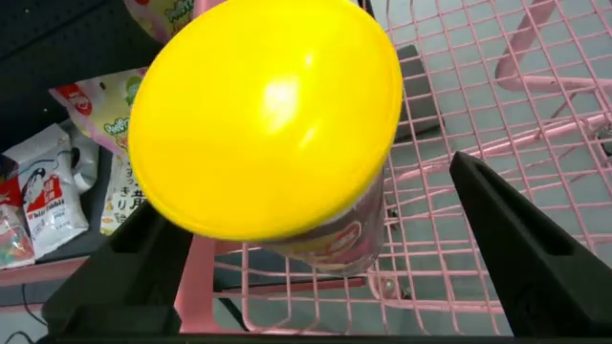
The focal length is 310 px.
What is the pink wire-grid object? A metal wire basket or rack
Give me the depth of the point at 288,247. 8.9 centimeters
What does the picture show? A gripper's black fingers are around a container with a yellow lid above a pink wire rack, with small colorful packets on a dark surface at the left.
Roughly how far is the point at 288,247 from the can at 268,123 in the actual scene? 3.8 centimeters
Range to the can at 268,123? 6.9 centimeters
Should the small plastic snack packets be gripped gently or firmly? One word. Gently
